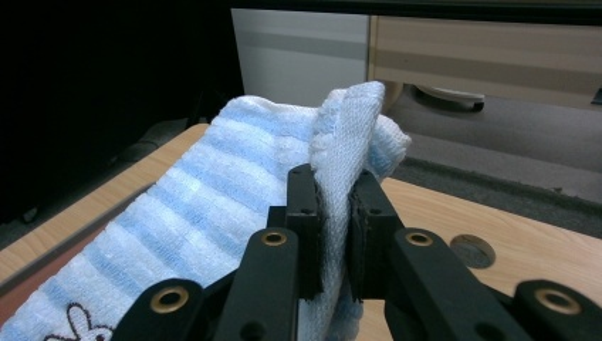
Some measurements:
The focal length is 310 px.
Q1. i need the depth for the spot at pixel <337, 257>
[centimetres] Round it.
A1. 9 cm

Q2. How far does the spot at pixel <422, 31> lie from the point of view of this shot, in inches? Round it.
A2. 47 in

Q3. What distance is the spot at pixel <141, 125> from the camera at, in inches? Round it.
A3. 59 in

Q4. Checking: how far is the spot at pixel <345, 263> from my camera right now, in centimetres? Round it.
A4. 9 cm

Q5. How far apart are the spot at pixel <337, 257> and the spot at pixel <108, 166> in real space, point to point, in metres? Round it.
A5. 1.68 m

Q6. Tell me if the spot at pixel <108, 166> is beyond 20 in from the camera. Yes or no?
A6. yes

